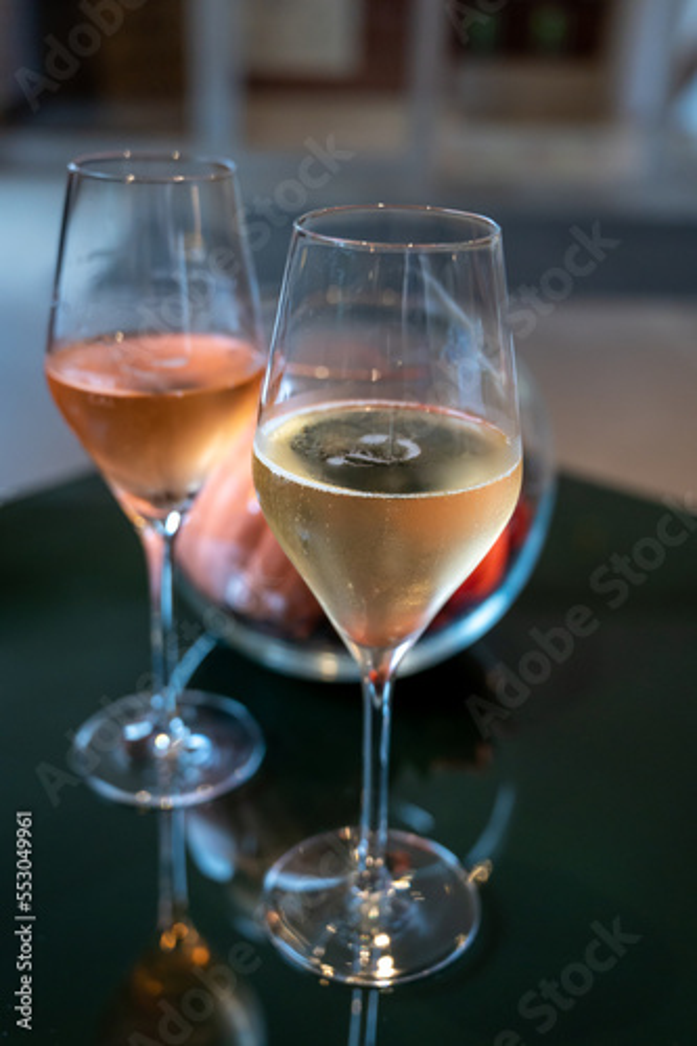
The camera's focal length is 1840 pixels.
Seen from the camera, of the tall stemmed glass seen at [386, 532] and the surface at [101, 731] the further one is the surface at [101, 731].
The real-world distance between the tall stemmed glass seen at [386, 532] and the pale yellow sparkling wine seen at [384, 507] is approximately 1 cm.
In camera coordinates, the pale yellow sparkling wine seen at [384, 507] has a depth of 55 cm.
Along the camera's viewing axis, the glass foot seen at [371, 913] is 61 cm out.
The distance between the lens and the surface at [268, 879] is 61 cm.
